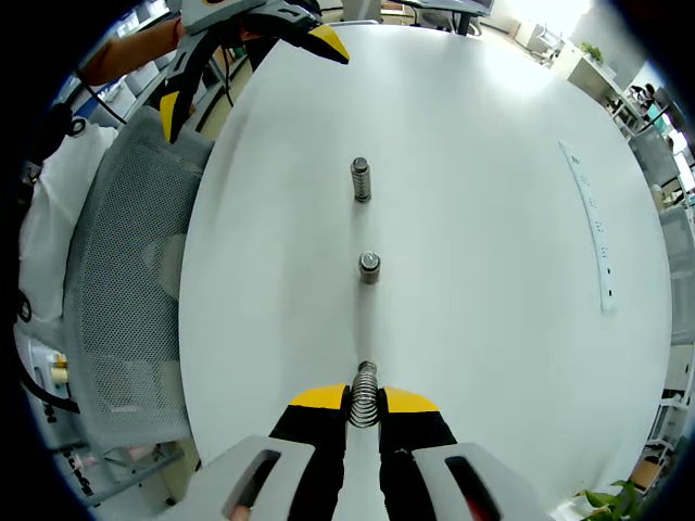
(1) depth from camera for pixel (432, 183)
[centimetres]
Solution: From the lens, pixel (432, 183) is about 22 centimetres away.
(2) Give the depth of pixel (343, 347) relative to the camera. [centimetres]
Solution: The distance from the camera to pixel (343, 347) is 20 centimetres.
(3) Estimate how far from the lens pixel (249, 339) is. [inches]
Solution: In camera coordinates, pixel (249, 339) has a depth of 8 inches.
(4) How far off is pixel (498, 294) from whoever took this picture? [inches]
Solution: Pixel (498, 294) is at a depth of 8 inches.
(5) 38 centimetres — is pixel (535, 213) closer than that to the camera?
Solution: Yes
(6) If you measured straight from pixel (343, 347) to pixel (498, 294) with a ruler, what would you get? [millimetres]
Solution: Taking depth into account, pixel (343, 347) and pixel (498, 294) are 158 millimetres apart.
